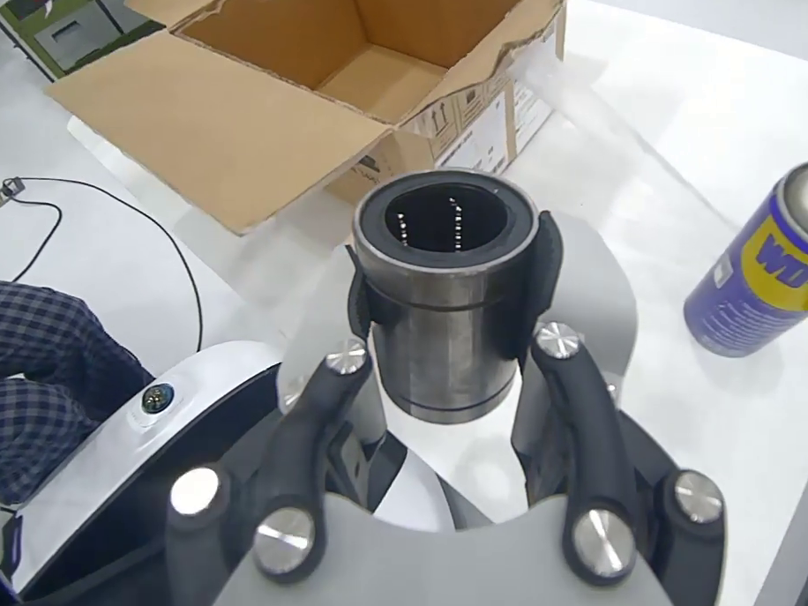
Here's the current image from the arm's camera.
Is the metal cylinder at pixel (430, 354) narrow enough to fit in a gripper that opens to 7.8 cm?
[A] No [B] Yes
B
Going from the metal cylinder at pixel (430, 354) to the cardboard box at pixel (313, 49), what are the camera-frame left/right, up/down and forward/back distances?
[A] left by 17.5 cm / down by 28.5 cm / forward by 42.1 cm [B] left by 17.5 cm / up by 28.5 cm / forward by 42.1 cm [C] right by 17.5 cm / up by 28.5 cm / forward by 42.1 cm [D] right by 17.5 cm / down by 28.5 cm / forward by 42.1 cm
B
